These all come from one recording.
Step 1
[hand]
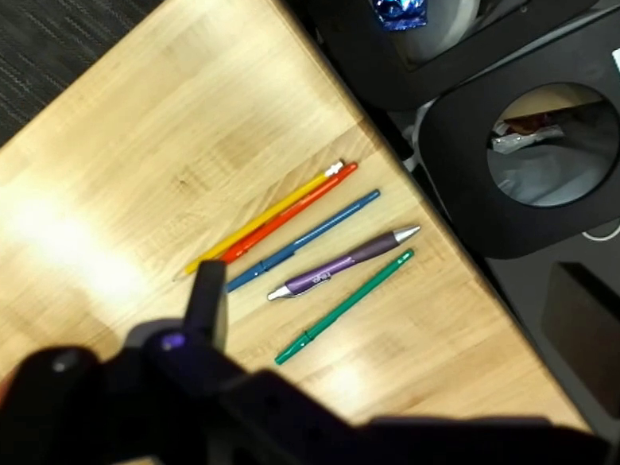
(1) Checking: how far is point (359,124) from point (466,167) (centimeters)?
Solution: around 52.4 centimeters
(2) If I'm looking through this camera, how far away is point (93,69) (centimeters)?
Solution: around 43.7 centimeters
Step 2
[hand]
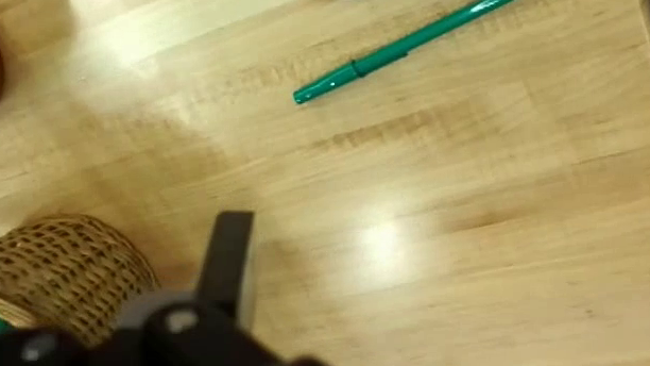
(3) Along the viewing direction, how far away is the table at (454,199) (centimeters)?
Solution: around 43.6 centimeters
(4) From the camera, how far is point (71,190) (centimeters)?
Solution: around 49.9 centimeters
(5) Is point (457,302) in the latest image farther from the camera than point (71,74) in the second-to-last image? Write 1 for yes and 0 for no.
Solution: 0
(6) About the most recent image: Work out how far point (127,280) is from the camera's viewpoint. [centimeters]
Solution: around 48.4 centimeters
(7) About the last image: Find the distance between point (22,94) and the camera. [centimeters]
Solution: around 47.3 centimeters
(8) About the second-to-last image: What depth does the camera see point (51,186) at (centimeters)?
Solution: around 47.1 centimeters
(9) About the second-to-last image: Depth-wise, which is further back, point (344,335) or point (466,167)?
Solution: point (466,167)
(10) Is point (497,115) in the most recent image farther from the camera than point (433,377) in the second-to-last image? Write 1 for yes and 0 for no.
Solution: 0
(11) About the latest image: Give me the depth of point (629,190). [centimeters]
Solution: around 40.9 centimeters
